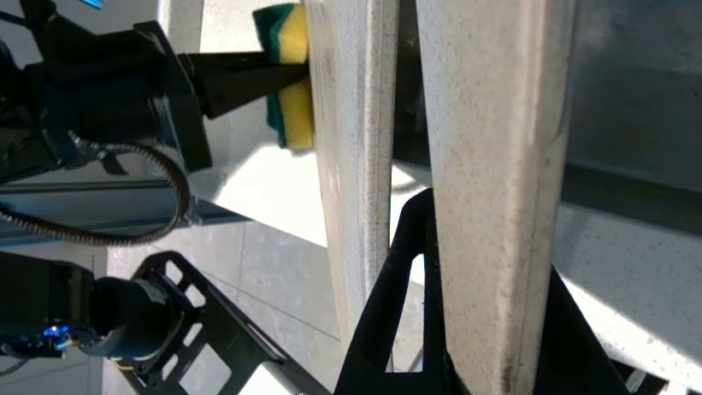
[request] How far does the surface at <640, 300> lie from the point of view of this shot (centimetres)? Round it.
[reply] 36 centimetres
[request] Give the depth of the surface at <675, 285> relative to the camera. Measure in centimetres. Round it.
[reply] 35 centimetres
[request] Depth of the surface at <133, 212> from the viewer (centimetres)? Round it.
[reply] 71 centimetres
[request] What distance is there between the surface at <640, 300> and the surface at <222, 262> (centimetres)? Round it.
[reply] 185 centimetres
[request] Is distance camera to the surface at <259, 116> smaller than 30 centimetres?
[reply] nope
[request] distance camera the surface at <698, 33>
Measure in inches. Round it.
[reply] 20 inches
